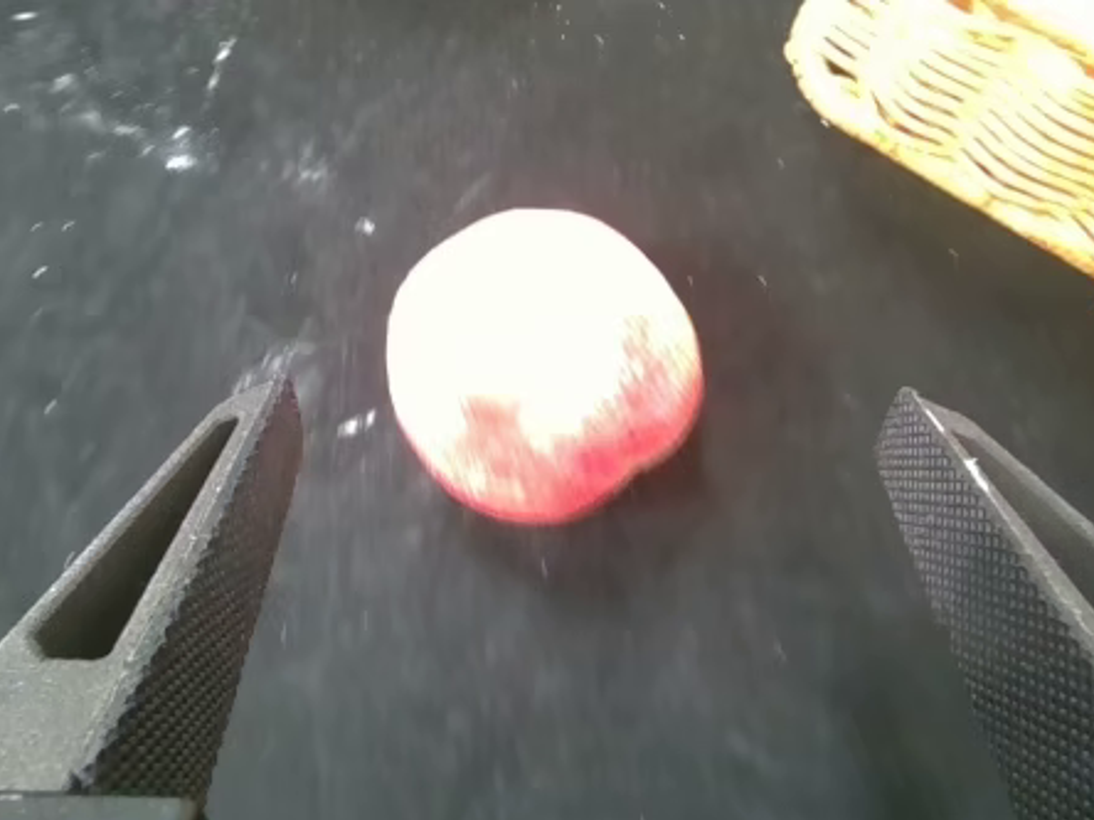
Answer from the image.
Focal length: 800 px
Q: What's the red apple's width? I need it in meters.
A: 0.062
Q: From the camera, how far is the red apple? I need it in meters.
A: 0.151
